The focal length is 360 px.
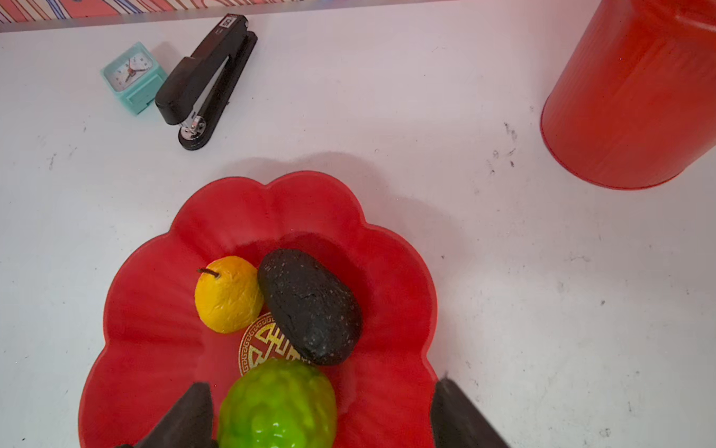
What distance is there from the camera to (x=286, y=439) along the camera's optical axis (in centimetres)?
20.2

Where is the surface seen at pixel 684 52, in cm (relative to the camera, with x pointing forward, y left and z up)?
(18.4, -15.6, 7.8)

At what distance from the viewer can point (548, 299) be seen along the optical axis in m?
0.274

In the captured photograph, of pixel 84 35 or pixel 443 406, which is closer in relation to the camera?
pixel 443 406

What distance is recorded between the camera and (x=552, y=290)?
0.276m

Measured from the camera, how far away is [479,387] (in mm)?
262

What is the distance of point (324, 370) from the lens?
10.68 inches

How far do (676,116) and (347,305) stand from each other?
8.46 inches

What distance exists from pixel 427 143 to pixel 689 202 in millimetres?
190

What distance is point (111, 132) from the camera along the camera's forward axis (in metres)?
0.386

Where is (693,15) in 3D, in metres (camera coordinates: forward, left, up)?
(0.170, -0.149, 0.088)

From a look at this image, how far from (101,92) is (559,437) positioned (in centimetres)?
55.4

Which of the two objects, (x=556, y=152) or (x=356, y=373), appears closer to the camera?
(x=356, y=373)

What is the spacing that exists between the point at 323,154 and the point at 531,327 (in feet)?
0.699

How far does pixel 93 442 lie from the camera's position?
0.234 meters

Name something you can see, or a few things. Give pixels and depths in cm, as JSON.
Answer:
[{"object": "dark avocado", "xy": [309, 306], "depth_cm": 23.5}, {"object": "black stapler", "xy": [207, 83], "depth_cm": 34.2}, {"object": "bumpy lime-green fruit", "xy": [278, 428], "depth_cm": 20.2}, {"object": "red scalloped fruit bowl", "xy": [141, 364], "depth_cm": 26.8}, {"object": "yellow-orange ball", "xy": [228, 294], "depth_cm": 25.0}, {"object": "small teal clock", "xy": [132, 79], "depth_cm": 37.0}]

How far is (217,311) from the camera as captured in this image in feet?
0.828

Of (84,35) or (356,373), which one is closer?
(356,373)
